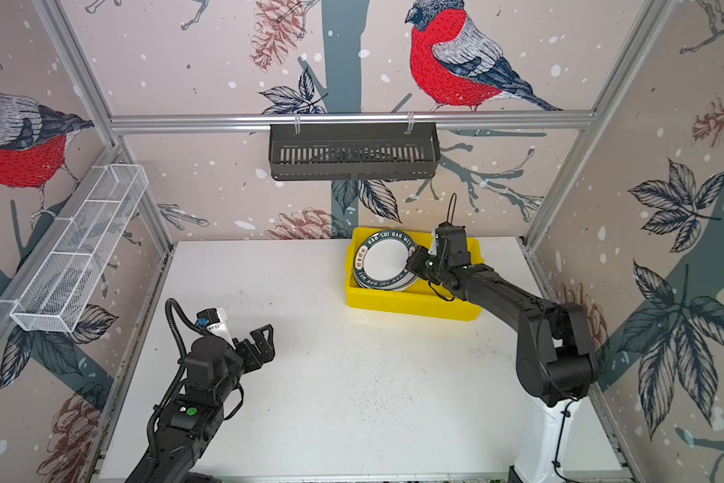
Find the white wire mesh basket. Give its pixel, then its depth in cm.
(61, 288), 73.3 cm
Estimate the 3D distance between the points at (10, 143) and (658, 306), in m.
1.296
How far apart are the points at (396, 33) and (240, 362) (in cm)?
78.5
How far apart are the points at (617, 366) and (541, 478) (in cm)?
45.6
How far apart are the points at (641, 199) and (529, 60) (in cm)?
39.8
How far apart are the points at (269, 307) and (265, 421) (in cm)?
32.3
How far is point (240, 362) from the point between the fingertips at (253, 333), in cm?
11.8
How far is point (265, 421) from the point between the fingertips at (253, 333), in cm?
21.8
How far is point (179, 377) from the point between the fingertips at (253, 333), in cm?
22.9
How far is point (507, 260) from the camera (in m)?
1.211
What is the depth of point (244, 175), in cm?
111.4
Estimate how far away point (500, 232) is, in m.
1.276
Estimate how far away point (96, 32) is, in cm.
82.6
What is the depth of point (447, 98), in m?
0.958
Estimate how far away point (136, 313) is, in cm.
112.9
